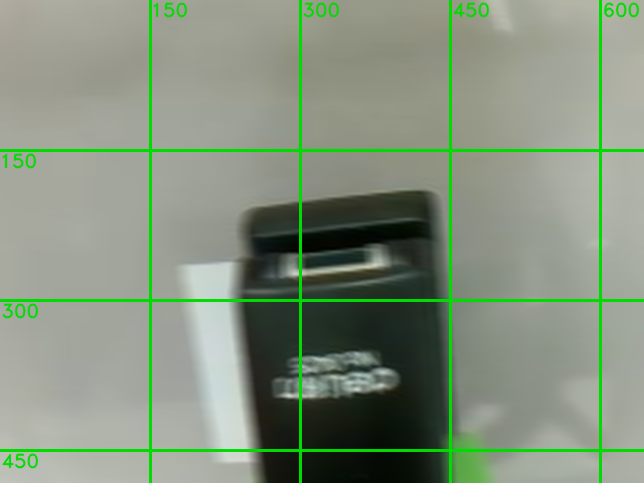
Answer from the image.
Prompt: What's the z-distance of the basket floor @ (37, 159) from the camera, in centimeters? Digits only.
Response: 16.1

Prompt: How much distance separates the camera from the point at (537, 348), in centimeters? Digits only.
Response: 17.5

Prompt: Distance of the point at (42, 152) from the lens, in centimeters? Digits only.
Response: 16.0

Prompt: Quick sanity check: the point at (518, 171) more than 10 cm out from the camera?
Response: Yes

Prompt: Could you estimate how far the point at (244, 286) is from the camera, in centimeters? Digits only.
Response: 11.3

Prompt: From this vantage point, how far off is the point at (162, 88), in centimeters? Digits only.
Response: 15.5

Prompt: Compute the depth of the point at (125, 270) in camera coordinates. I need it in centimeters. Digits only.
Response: 16.9

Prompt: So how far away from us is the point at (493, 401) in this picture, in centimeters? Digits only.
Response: 18.0

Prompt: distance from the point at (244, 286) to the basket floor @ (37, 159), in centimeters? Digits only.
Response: 7.0

